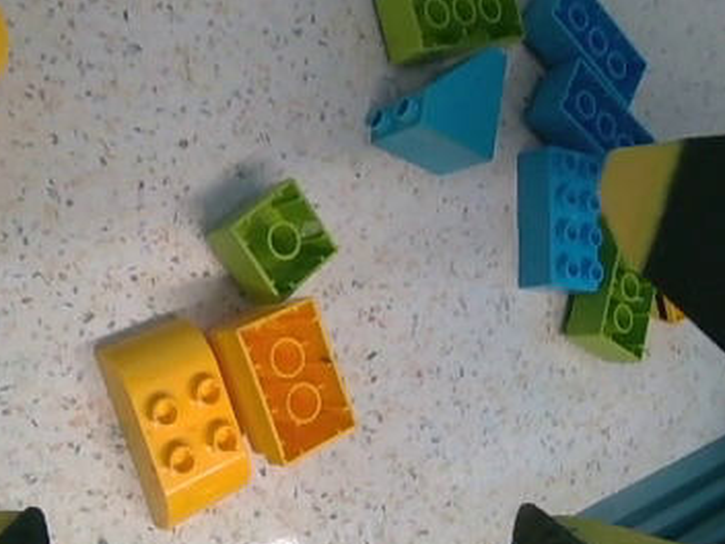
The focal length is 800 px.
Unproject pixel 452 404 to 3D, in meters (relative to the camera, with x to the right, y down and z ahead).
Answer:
(0.037, 0.055, 0.343)

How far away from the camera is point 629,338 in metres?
0.390

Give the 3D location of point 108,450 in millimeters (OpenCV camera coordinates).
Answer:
(-82, 58, 252)

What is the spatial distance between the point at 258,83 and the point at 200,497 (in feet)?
0.497

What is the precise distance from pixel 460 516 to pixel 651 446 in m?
0.133

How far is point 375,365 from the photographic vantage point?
32.0cm

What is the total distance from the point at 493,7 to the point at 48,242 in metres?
0.217

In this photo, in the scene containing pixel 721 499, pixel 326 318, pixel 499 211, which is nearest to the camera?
pixel 326 318

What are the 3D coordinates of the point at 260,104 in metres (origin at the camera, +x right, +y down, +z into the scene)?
(-0.039, -0.063, 0.300)

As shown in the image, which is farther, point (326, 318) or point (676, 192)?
point (326, 318)

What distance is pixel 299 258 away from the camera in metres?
0.285

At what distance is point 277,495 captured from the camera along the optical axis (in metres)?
0.288

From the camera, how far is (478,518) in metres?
0.346

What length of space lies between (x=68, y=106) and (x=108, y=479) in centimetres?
12.2

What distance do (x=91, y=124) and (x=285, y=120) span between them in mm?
77

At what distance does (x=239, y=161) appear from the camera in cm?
29.2

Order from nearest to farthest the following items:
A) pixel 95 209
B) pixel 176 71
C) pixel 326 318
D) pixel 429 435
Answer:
pixel 95 209 < pixel 176 71 < pixel 326 318 < pixel 429 435

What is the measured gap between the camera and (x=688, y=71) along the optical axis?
47.8cm

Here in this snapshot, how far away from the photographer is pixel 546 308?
0.384m

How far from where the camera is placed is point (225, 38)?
0.293 metres

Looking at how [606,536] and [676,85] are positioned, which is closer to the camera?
[606,536]

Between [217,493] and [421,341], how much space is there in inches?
4.49
